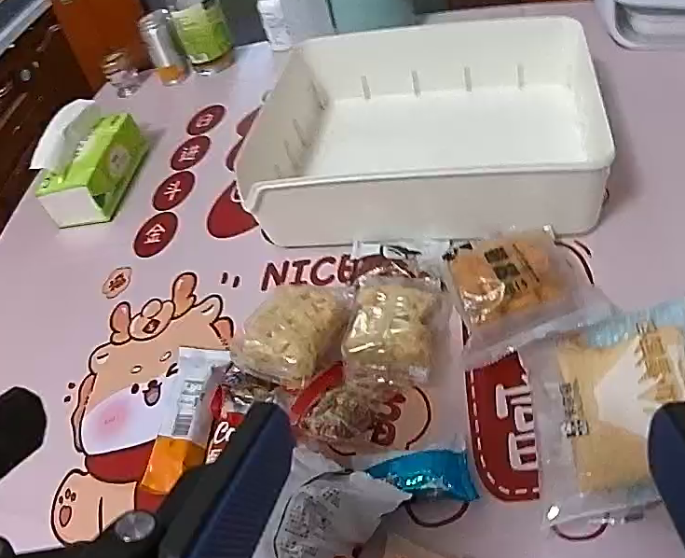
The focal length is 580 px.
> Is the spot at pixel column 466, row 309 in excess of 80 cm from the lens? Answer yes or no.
No.
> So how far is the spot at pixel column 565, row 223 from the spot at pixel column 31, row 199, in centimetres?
71.8 cm.
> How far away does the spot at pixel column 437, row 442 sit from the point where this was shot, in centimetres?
37.4 cm.
